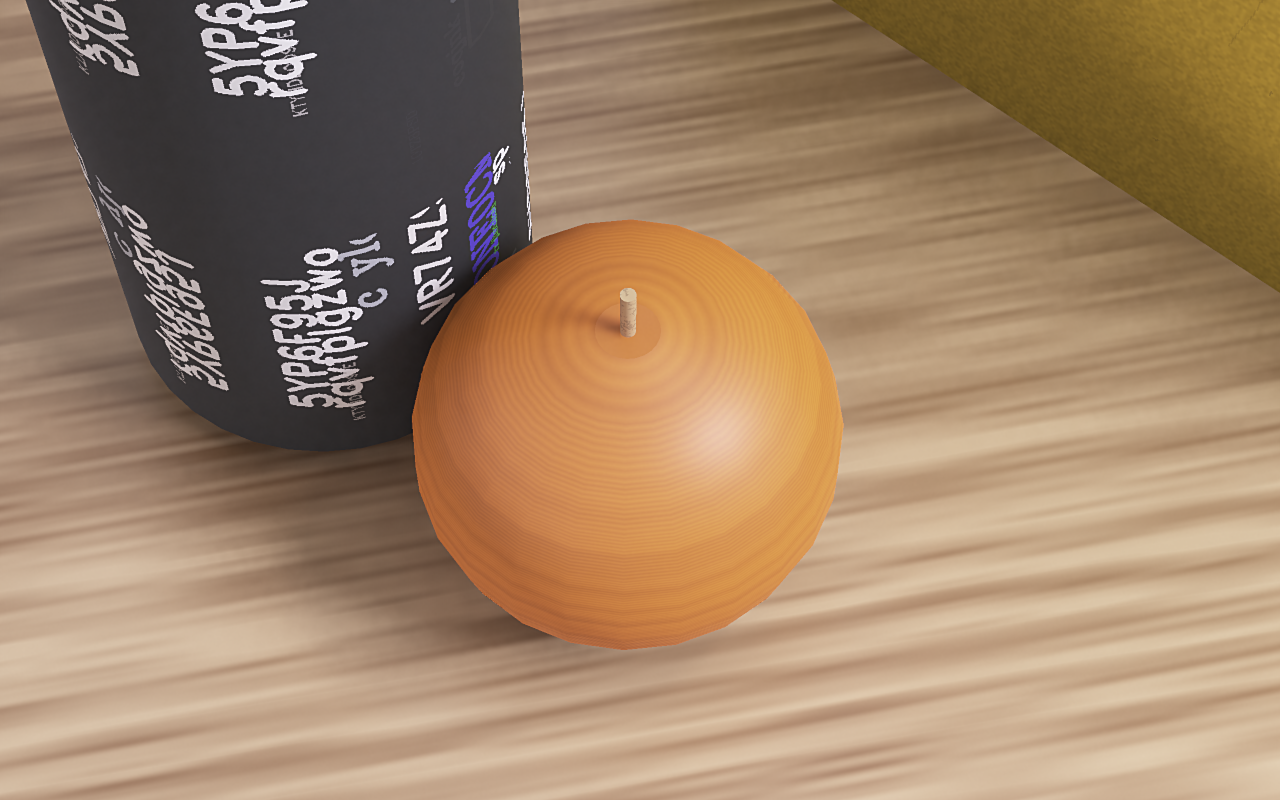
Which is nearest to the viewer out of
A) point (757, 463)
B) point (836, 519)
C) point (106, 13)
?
point (106, 13)

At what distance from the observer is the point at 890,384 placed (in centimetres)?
43.7

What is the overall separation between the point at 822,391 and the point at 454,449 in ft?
0.19

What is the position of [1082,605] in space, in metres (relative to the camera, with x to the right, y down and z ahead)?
(0.077, 0.036, 0.415)

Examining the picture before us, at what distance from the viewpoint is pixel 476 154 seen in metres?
0.37

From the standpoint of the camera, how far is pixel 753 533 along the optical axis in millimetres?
369

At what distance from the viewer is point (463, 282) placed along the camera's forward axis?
397 millimetres

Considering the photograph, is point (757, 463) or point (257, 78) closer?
point (257, 78)

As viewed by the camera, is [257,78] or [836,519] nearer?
[257,78]

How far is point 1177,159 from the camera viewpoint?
0.44 meters

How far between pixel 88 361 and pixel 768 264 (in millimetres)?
128

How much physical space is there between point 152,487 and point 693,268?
4.48 inches

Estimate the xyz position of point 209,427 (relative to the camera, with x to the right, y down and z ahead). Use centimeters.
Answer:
(-7.8, 0.5, 43.2)

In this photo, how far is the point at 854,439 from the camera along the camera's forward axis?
0.43 m

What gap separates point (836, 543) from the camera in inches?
16.57

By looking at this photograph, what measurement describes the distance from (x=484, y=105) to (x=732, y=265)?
0.156 feet

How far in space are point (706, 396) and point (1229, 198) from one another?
129 millimetres

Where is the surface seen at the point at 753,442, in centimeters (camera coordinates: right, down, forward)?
(1.7, 0.7, 36.6)

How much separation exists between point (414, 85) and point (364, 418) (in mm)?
86

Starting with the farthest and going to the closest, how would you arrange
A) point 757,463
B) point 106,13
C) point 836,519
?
point 836,519, point 757,463, point 106,13

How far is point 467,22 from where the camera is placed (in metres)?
0.35

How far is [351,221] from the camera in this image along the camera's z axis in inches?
14.33
